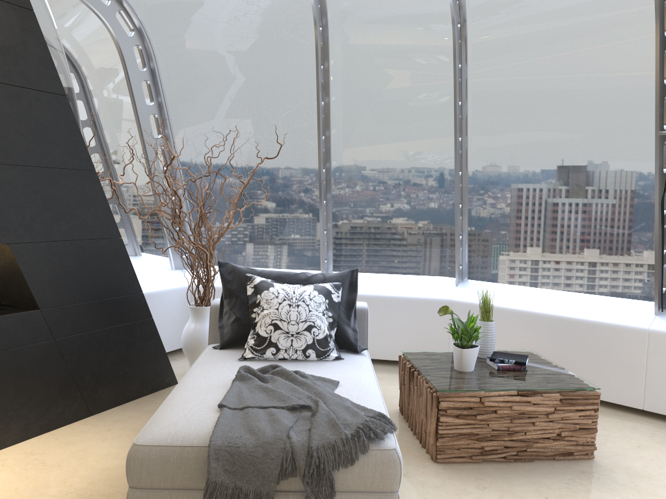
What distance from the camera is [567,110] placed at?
4.37 metres

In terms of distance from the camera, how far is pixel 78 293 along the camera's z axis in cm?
362

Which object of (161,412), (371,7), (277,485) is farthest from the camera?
(371,7)

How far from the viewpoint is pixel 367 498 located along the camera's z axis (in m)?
2.42

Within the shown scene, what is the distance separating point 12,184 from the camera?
3.20 metres

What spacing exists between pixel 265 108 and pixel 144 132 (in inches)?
43.6

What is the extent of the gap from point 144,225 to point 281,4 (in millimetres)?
2286

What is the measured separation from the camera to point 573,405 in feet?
10.7

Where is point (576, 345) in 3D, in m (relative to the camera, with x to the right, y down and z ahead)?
(1.82, 0.72, 4.30)

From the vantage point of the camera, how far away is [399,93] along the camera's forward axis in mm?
4957

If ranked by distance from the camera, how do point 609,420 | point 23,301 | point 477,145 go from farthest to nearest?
1. point 477,145
2. point 609,420
3. point 23,301

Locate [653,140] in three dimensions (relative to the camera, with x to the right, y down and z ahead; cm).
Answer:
(226, -77, 405)

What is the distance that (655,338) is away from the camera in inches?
155

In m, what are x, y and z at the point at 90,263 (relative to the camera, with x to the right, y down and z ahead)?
(-1.55, 0.09, 3.68)

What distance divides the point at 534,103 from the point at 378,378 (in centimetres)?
252

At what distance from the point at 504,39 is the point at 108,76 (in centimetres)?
324

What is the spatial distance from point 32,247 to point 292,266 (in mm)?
2745

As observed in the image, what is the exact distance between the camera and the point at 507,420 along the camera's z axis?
3237 mm

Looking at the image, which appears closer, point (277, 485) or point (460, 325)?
point (277, 485)

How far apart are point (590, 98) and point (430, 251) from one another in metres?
1.92

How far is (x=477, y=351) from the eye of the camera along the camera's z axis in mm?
3565

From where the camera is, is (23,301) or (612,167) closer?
(23,301)

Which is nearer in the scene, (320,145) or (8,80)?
(8,80)
